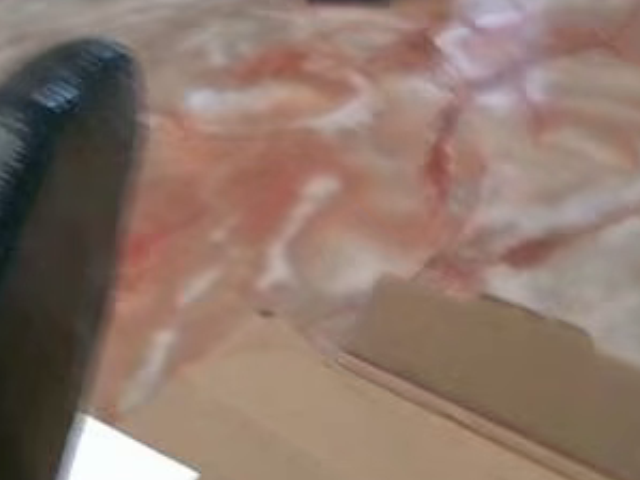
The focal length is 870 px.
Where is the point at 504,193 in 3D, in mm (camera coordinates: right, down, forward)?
(71, -18, 338)

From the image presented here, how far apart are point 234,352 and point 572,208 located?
0.439ft

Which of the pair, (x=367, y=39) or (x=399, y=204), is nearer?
(x=399, y=204)

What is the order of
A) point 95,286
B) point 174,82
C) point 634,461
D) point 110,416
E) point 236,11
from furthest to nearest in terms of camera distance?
point 236,11, point 174,82, point 110,416, point 634,461, point 95,286

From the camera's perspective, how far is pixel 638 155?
1.128 feet

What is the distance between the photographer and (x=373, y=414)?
251 millimetres

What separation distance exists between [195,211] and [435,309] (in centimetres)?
13.8

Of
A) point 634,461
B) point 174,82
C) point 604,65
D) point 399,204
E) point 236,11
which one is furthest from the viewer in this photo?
point 236,11

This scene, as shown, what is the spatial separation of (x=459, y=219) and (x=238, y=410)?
4.58 inches

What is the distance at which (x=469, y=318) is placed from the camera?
0.26 m

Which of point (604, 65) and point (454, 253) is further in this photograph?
point (604, 65)

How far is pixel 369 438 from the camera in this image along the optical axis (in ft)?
0.80

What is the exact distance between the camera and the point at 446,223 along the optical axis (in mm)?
328

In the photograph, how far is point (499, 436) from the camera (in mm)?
233

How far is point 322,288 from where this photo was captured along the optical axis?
0.31 m

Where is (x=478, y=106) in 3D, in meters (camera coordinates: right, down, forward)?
(0.074, -0.063, 0.408)

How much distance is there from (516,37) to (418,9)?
89 millimetres

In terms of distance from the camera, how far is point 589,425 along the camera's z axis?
226 millimetres

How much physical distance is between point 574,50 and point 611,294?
20.5cm

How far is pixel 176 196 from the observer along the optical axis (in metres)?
0.39

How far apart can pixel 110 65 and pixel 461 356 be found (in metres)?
0.19

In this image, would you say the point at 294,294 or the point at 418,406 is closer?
the point at 418,406

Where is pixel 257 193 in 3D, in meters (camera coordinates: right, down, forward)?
(-0.027, -0.020, 0.374)
